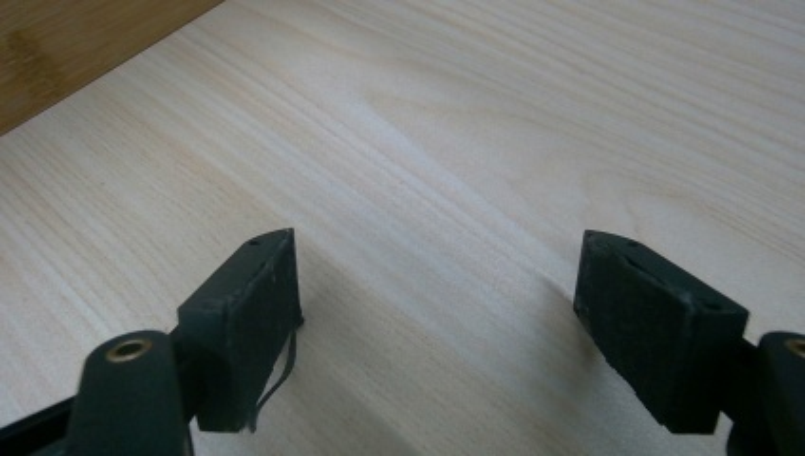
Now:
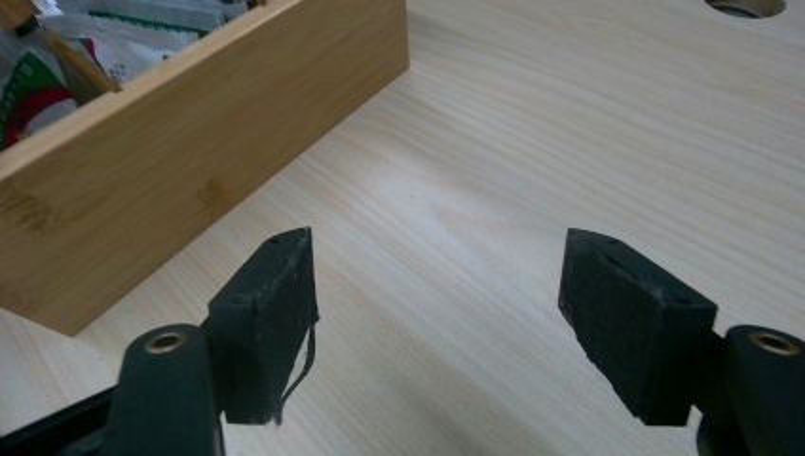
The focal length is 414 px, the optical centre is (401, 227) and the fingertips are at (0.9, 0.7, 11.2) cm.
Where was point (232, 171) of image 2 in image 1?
[57, 27]
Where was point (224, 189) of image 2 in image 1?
[49, 53]
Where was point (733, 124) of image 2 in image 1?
out of view
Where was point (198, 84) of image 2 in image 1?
out of view
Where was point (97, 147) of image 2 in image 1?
out of view
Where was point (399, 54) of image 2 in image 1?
out of view
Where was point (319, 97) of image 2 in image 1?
out of view
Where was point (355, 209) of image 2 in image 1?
[254, 93]
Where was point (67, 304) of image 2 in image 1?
out of view
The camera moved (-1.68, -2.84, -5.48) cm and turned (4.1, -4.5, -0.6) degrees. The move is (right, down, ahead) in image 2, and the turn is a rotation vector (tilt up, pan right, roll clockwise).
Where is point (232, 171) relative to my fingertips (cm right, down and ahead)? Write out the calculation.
Match in image 1: (57, 27)
Lens distortion: small
Corrected for the turn = (57, 27) rotated by (-4.1, 4.5, 0.6) degrees = (120, 69)
Disparity in x = 120 - 232 = -112 px
Pixels from centre = 120 - 401 = -281 px
Depth = (focal length · move right - pixels from centre · move ahead) / disparity = (414 · (-1.68) - (-281) · (-5.48)) / (-112) = (-695.52 - 1539.88) / (-112) = -2235.4 / (-112) = 20.0 cm
Right of the camera = (x - centre x) · depth / focal length = (232 - 401) · 20.0 / 414 = -8.2 cm
Down from the camera = (y - centre y) · depth / focal length = (171 - 227) · 20.0 / 414 = -2.7 cm
From the fingertips = (right, down, depth) - fingertips = (-8.2, -2.7, 20.0) - (0.9, 0.7, 11.2) = (-9.1, -3.4, 8.8) cm
Would the fingertips close on that exact spot? no
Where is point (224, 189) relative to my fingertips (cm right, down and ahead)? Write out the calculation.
Match in image 1: (49, 53)
Lens distortion: small
Corrected for the turn = (49, 53) rotated by (-4.1, 4.5, 0.6) degrees = (111, 93)
Disparity in x = 111 - 224 = -113 px
Pixels from centre = 111 - 401 = -290 px
Depth = (focal length · move right - pixels from centre · move ahead) / disparity = (414 · (-1.68) - (-290) · (-5.48)) / (-113) = (-695.52 - 1589.2) / (-113) = -2284.72 / (-113) = 20.2 cm
Right of the camera = (x - centre x) · depth / focal length = (224 - 401) · 20.2 / 414 = -8.6 cm
Down from the camera = (y - centre y) · depth / focal length = (189 - 227) · 20.2 / 414 = -1.9 cm
From the fingertips = (right, down, depth) - fingertips = (-8.6, -1.9, 20.2) - (0.9, 0.7, 11.2) = (-9.5, -2.6, 9.0) cm
Would the fingertips close on that exact spot? no
